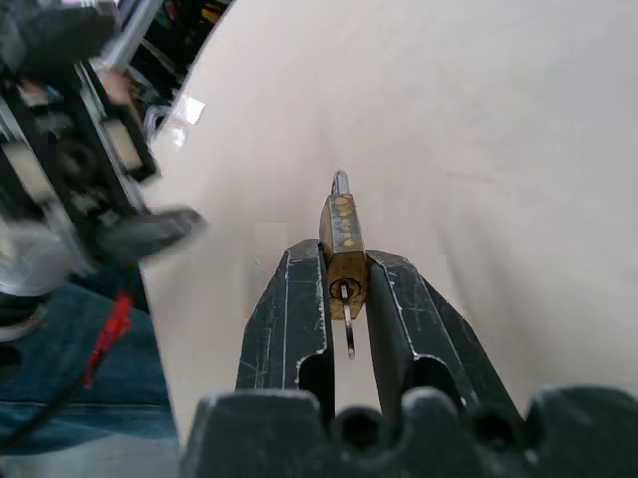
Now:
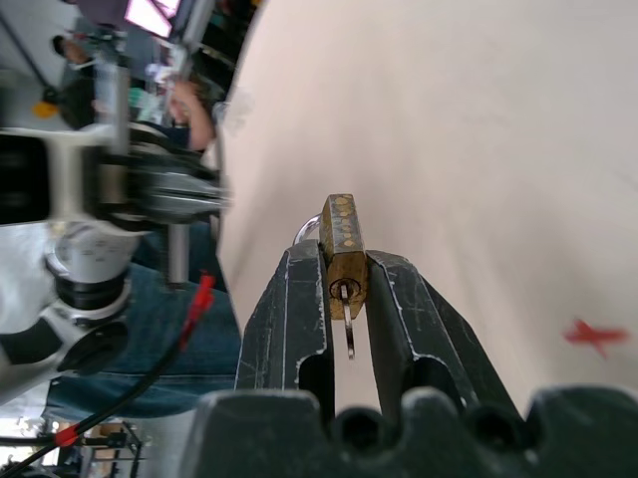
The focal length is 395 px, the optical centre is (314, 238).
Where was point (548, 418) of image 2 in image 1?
on the gripper
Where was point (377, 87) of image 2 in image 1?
[350, 117]
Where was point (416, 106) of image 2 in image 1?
[395, 144]
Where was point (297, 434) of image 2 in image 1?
on the gripper
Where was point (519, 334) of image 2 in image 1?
hidden
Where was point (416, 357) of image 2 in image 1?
on the gripper
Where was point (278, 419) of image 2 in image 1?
on the gripper
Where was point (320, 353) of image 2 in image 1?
on the gripper
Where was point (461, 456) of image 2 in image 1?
on the gripper
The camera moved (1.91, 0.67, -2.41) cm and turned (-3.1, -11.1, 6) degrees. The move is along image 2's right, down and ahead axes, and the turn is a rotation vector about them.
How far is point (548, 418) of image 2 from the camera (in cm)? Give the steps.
Same point in image 1: it moves with the camera, so can't triangulate
Estimated depth ≈ 5.3 cm
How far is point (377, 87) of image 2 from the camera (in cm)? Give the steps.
Same point in image 1: (350, 117)
Lens distortion: small
Without the rotation = (350, 117) rotated by (3.1, 11.1, -6) degrees = (416, 81)
Parallax in x = 416 - 377 = 39 px
Pixels from centre = 416 - 314 = 102 px
Depth = (focal length × move right - pixels from centre × move ahead) / parallax = (395 × 1.91 - 102 × (-2.41)) / 39 = (754.45 - (-245.82)) / 39 = 1000.27 / 39 = 25.6 cm
